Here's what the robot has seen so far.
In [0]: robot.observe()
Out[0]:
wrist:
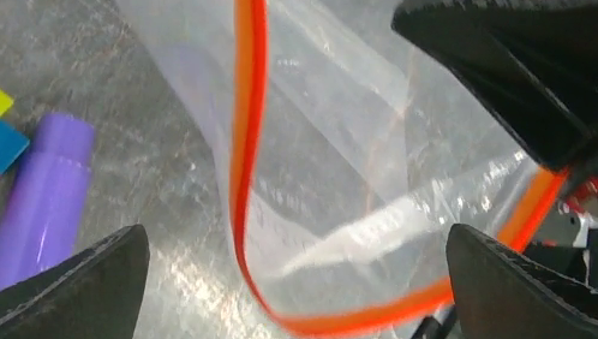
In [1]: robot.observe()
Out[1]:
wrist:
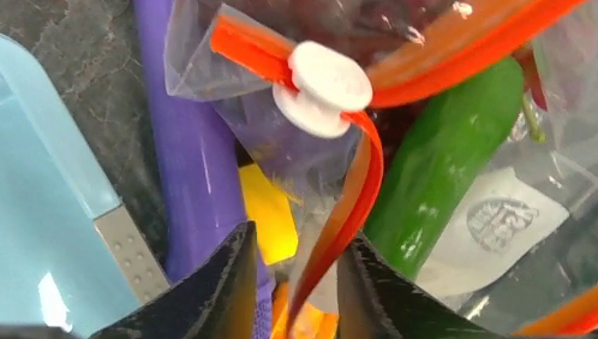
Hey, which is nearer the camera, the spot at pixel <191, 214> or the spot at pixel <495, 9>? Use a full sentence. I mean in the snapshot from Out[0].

Of the spot at pixel <495, 9> and the spot at pixel <191, 214>, the one nearer the lens is the spot at pixel <495, 9>.

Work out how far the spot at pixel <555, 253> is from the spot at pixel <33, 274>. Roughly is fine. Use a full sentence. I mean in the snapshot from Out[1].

The actual distance between the spot at pixel <555, 253> and the spot at pixel <33, 274> is close to 0.29 m.

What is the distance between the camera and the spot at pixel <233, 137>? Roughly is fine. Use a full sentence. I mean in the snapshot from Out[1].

Looking through the camera, the spot at pixel <233, 137> is about 0.24 m away.

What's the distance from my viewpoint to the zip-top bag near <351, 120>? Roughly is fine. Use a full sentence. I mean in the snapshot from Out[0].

The zip-top bag near <351, 120> lies at roughly 0.35 m from the camera.

